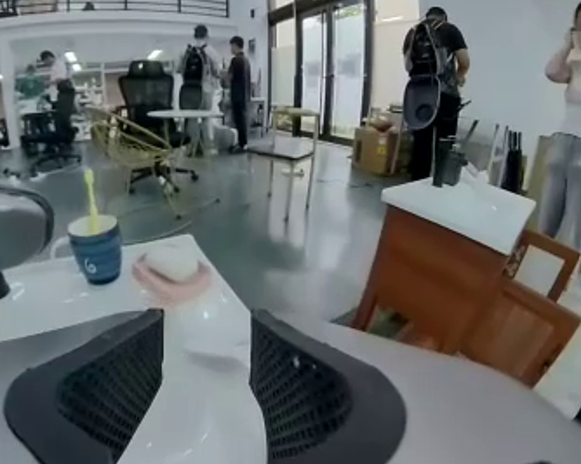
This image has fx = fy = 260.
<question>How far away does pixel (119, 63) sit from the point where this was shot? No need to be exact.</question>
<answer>142 in or so.</answer>
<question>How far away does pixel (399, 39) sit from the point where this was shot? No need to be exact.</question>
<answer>121 in or so.</answer>
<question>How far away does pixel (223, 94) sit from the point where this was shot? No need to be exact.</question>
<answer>124 in or so.</answer>
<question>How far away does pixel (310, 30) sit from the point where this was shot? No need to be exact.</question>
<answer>159 in or so.</answer>
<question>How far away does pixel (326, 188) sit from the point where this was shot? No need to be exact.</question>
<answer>96 in or so.</answer>
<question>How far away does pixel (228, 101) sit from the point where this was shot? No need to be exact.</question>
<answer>123 in or so.</answer>
